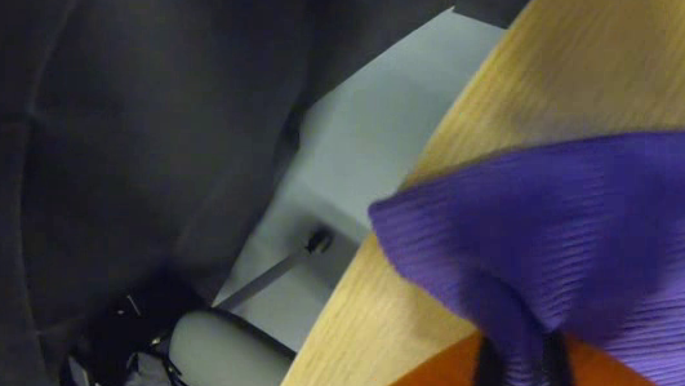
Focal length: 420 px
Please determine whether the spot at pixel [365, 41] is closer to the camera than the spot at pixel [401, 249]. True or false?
false
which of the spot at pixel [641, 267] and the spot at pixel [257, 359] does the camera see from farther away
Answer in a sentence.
It would be the spot at pixel [257, 359].
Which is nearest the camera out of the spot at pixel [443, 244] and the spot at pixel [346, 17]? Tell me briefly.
Should be the spot at pixel [443, 244].
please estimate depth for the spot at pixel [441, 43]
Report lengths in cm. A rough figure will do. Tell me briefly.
About 89 centimeters.
